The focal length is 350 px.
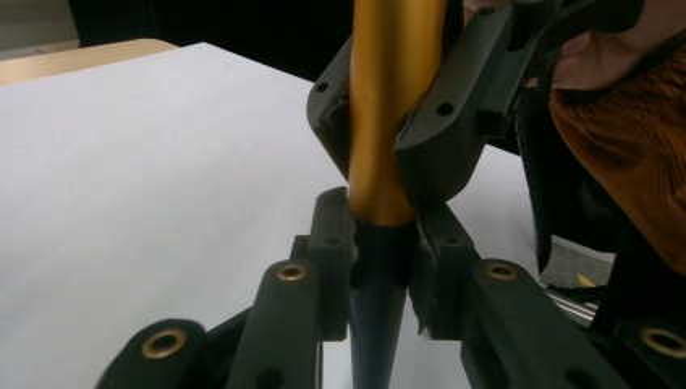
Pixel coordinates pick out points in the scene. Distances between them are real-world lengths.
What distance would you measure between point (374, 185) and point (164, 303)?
170 mm

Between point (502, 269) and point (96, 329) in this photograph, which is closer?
point (502, 269)

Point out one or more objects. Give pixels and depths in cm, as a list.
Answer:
- dark handle [379, 308]: 9.0 cm

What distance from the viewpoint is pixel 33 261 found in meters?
0.19

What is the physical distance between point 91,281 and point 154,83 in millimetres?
275

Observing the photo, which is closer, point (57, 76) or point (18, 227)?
point (18, 227)

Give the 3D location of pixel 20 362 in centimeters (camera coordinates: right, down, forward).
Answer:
(-14.2, 7.4, 15.4)

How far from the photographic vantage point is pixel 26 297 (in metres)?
0.18

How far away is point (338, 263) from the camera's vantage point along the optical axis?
74 millimetres

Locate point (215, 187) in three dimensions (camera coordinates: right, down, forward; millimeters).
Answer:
(-101, -6, 276)

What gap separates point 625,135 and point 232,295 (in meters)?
0.23

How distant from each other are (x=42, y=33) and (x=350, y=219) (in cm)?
180.5

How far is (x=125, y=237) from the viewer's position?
21.9cm

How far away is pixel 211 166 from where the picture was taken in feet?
0.98

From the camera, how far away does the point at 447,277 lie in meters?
0.07

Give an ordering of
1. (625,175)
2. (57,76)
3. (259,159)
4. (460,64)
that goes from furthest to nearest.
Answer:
(57,76), (259,159), (625,175), (460,64)

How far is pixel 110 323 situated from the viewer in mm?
176

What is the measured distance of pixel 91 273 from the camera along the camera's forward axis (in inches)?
7.66
